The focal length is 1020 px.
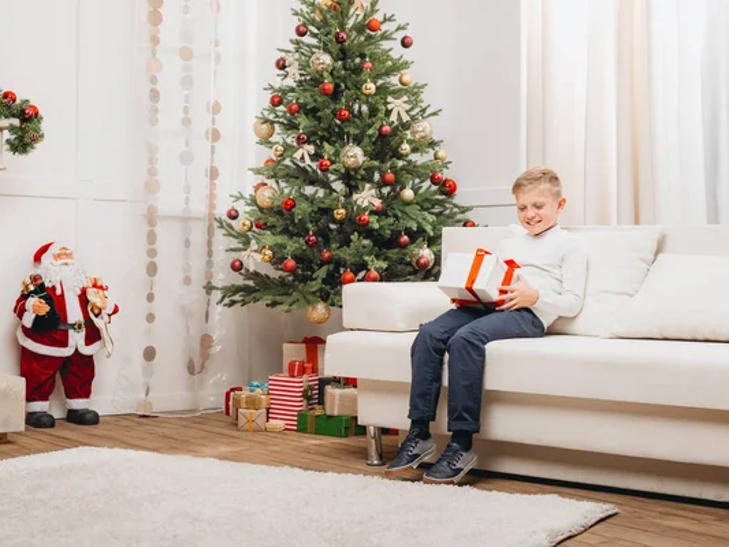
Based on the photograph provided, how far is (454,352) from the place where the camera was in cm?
288

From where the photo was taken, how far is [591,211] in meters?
4.15

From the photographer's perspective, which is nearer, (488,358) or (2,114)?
(488,358)

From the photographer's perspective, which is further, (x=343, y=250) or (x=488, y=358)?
(x=343, y=250)

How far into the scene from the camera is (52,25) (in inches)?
171

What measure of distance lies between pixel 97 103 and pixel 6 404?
1.49 metres

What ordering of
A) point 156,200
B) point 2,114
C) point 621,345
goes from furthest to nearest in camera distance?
point 156,200 > point 2,114 > point 621,345

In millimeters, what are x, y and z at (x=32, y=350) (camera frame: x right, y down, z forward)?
(-1336, 311, 4091)

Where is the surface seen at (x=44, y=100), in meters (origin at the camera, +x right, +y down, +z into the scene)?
(-1.36, -0.73, 4.31)

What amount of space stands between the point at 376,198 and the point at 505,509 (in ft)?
6.47

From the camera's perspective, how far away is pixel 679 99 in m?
3.93

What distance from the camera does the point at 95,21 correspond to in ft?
14.6

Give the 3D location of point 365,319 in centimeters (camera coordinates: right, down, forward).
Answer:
(0, 15, 327)

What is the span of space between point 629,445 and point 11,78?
2.94 m

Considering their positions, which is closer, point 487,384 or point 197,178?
point 487,384

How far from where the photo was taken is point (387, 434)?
3966mm

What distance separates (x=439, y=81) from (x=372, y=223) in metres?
1.13

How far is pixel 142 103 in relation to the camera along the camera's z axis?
4.52 metres

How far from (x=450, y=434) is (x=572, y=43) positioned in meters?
1.98

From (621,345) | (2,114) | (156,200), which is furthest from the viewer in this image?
(156,200)

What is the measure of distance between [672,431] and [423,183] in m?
2.29

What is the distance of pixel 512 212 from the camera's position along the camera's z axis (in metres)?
4.58

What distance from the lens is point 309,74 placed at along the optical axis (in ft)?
14.0
